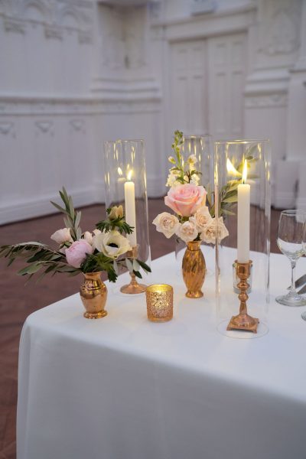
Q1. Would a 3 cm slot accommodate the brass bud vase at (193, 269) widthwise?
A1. No.

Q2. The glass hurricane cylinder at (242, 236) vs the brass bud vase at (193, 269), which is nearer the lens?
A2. Should be the glass hurricane cylinder.

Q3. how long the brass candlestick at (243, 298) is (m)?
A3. Roughly 0.119 m at its longest.

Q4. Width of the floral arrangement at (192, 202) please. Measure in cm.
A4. About 17.5 cm.

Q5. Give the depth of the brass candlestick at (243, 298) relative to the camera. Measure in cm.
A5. 129.1 cm.

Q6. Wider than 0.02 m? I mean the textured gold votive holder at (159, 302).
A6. Yes.

